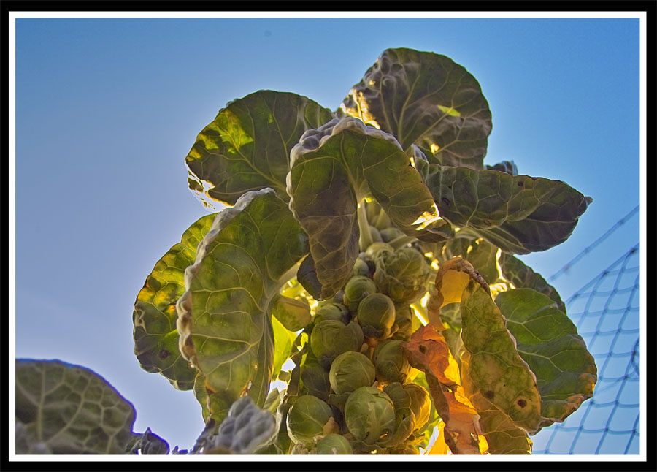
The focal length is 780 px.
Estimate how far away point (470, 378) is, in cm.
53.8
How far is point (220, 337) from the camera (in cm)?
50.0
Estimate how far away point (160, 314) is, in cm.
62.4
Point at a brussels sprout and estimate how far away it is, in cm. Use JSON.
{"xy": [369, 415], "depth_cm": 49.6}
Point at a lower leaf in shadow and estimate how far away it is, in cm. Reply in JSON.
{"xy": [68, 410], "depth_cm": 45.5}
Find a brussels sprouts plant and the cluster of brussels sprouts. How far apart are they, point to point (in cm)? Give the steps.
Brussels sprouts plant: pixel (344, 285), depth: about 60.7 cm
Cluster of brussels sprouts: pixel (365, 358), depth: about 53.6 cm
Offset across the image: about 4.7 cm
Depth offset = 60.7 - 53.6 = 7.1 cm
Total distance = sqrt(offset across the image^2 + depth offset^2) = sqrt(4.7^2 + 7.1^2) = 8.5 cm
